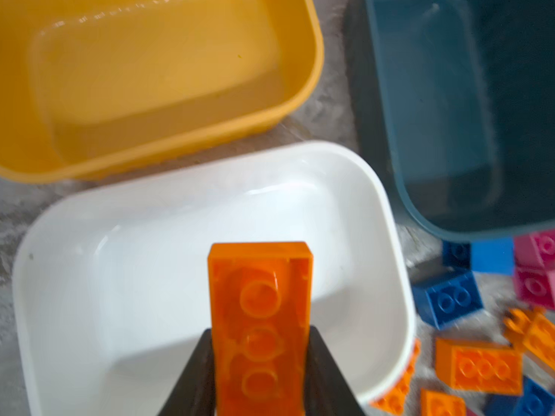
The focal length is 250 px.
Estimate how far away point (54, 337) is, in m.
0.17
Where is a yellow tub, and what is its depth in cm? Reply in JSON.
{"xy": [110, 69], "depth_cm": 22.5}
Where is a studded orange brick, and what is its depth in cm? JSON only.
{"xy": [533, 335], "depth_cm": 22.5}
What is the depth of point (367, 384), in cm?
16.9
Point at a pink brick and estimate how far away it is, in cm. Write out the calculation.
Pixel: (543, 286)
Edges: (545, 307), (546, 268)
Size in the image = √((546 - 545)² + (307 - 268)²) = 39 px
True size ≈ 3.5 cm
Depth = focal length · true size / size in the image = 250 · 3.5 / 39 = 22.4 cm
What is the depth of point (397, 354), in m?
0.17
